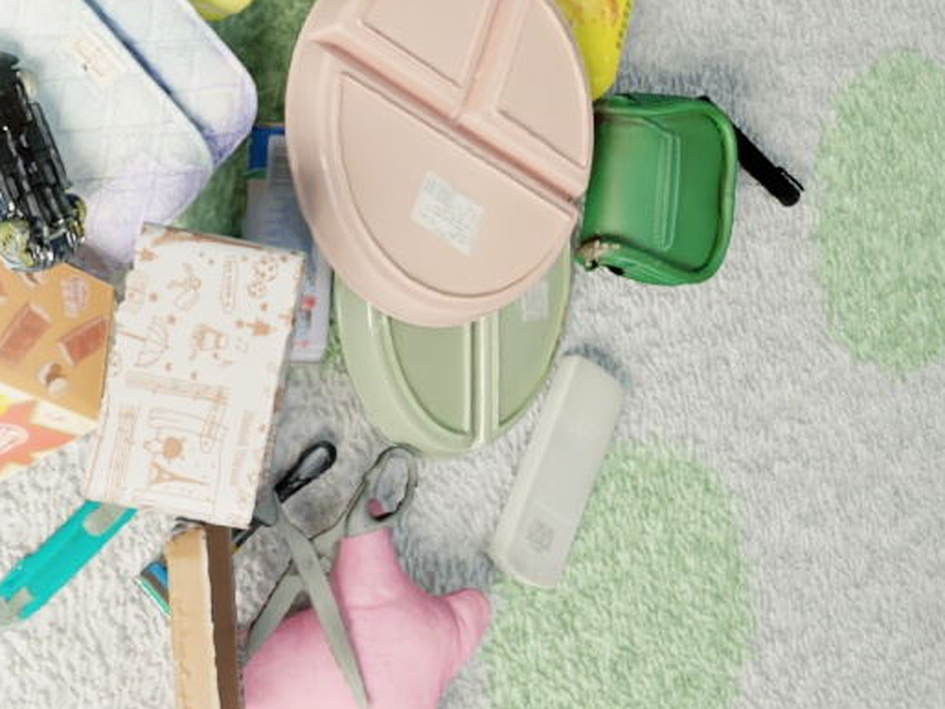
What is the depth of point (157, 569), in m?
0.934
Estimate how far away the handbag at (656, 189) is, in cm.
113.7
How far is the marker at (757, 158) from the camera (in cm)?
124.8
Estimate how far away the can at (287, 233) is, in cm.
94.8
